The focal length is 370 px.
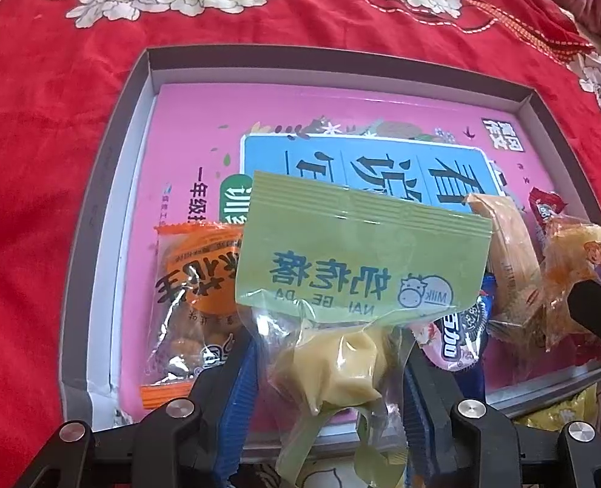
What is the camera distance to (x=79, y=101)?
0.204 m

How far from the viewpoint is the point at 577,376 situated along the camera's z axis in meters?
0.145

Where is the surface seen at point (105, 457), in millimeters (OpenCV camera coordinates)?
(-43, 46, 64)

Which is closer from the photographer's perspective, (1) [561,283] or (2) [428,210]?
(2) [428,210]

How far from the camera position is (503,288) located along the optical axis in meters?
0.167

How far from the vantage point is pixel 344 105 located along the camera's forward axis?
0.778 ft

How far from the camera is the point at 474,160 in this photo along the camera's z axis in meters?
0.233

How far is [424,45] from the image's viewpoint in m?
0.281

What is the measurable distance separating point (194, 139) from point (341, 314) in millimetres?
149

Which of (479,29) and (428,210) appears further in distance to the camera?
(479,29)

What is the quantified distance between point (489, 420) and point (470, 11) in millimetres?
429

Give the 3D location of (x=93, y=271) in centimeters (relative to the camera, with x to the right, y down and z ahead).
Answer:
(-9.4, 1.2, 15.1)

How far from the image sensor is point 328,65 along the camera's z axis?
0.759 ft

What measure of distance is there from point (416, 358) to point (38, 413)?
16.1cm

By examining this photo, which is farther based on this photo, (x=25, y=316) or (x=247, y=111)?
(x=247, y=111)

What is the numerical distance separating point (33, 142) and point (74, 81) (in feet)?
0.191

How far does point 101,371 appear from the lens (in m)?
0.138

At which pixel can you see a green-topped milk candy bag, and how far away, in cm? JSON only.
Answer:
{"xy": [360, 262], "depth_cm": 10.8}

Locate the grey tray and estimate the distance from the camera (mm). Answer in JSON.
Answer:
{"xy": [93, 225], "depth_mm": 154}
